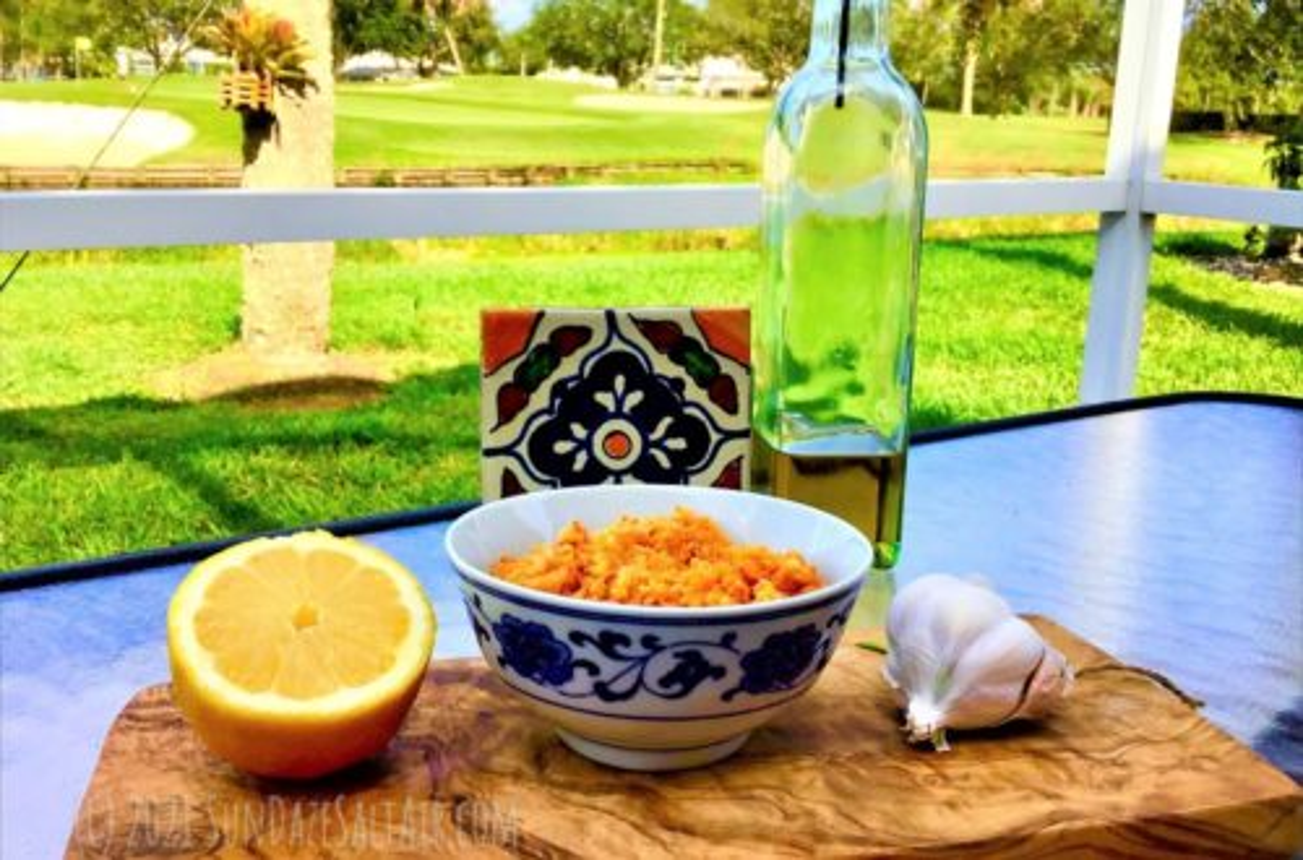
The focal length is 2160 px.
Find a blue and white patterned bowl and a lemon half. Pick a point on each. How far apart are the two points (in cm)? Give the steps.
Blue and white patterned bowl: pixel (655, 647), depth ≈ 60.4 cm
Lemon half: pixel (298, 652), depth ≈ 63.8 cm
Difference across the image ≈ 10.6 cm
Depth difference = 63.8 − 60.4 = 3.4 cm
Total distance = √(difference across the image² + depth difference²) = √(10.6² + 3.4²) = 11.1 cm
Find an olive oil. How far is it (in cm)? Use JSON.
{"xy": [840, 488], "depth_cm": 82.9}
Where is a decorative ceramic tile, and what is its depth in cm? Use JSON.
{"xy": [616, 397], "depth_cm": 81.0}
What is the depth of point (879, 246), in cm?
82.9
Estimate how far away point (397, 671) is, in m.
0.643
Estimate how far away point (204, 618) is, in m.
0.643
